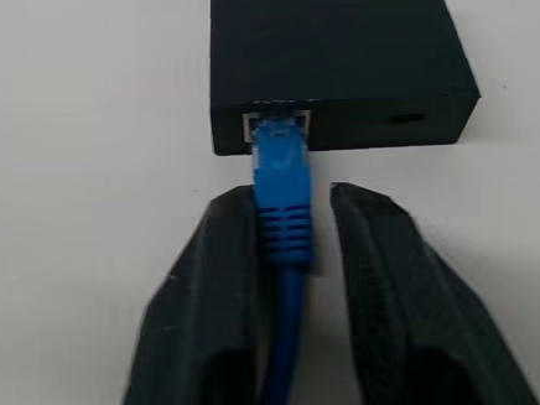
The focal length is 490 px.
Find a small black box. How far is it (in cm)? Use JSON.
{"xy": [351, 45], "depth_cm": 10.4}
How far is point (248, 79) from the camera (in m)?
0.101
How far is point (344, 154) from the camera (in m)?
0.111
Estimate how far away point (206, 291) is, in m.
0.065
